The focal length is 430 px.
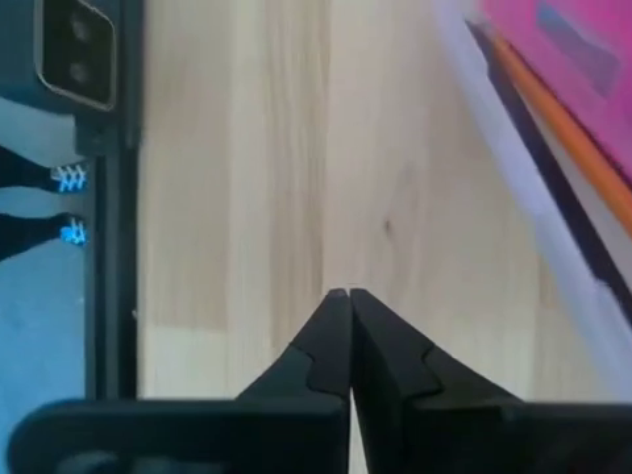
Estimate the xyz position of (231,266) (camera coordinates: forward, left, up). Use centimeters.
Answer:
(20.9, 4.2, -1.5)

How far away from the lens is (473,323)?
19.4 centimetres

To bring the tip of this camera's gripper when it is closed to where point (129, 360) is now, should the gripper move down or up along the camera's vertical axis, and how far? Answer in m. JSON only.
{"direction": "down", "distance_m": 0.047}

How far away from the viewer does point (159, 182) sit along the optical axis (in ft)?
0.698

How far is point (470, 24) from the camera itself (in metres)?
0.187

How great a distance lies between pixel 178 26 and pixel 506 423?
225mm

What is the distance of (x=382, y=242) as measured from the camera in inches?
7.79

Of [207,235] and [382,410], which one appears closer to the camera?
[382,410]

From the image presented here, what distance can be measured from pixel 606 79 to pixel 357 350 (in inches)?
6.56

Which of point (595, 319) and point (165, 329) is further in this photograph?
point (165, 329)

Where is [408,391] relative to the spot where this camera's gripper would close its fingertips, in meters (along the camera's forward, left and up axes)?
(-0.051, -0.006, -0.003)

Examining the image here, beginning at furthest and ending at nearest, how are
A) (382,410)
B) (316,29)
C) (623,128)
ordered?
(316,29) > (623,128) > (382,410)

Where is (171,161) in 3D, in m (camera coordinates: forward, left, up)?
(0.211, 0.073, 0.038)

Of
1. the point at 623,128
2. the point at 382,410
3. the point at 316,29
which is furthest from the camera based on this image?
the point at 316,29

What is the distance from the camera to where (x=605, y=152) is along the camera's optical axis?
0.176m

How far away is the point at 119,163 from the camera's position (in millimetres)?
211

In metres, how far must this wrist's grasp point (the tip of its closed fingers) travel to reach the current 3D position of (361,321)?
0.028

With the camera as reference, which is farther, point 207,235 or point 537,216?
point 207,235

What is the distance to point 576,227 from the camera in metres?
0.185

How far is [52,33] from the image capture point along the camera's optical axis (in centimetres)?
16.1

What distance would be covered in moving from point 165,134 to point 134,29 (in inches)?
2.14

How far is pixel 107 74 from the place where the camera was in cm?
19.2

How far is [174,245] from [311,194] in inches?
2.94

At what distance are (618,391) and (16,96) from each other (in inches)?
10.99

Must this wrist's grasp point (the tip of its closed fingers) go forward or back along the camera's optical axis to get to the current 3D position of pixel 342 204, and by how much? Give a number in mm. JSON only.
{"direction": "forward", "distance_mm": 90}

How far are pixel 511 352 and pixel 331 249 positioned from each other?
0.304ft

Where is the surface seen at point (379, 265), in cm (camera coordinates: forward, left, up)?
(19.9, -2.9, -1.3)
